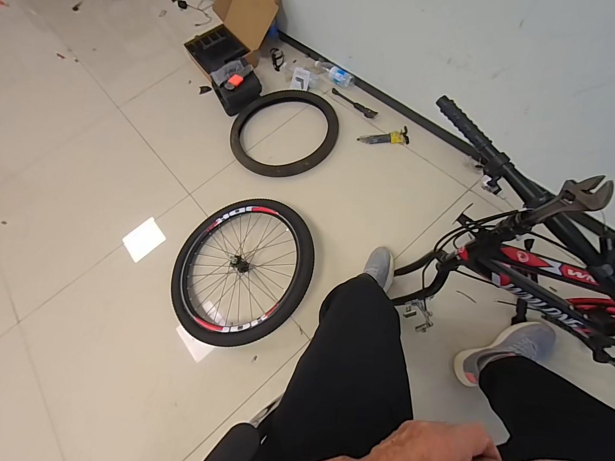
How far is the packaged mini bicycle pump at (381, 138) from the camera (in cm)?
124.1
